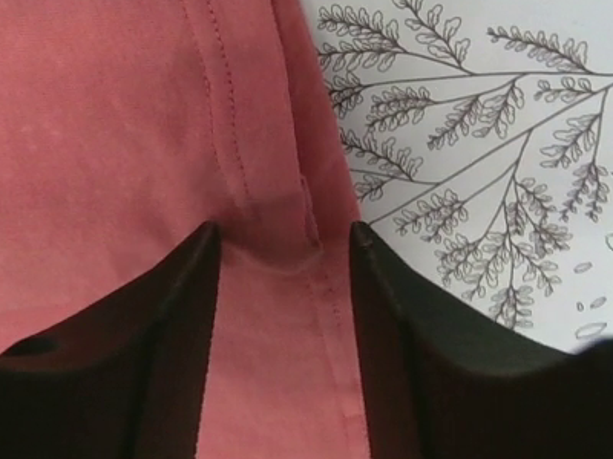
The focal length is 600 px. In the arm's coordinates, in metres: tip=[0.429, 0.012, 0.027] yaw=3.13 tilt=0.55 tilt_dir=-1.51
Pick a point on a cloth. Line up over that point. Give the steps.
Cloth: at (62, 68)
Going straight down, the gripper lands at: (283, 230)
Offset right in the picture: about -0.051 m
Offset up in the picture: about 0.040 m
Picture right, in the arm's axes = (cos(yaw), sin(yaw)) = (cos(3.13), sin(3.13)) = (-1.000, 0.012)
Picture up, in the arm's axes = (-sin(yaw), cos(yaw)) = (-0.012, -1.000)
Move = offset right * picture right + offset up * picture up = -0.051 * (-1.000, 0.012) + 0.040 * (-0.012, -1.000) = (0.051, -0.041) m
Goal = tip + move = (0.429, 0.012) + (0.051, -0.041) = (0.480, -0.029) m
Length of the move = sqrt(0.051^2 + (-0.041)^2) = 0.065 m
Already lined up (within 0.02 m)? 0.065 >= 0.02, so no
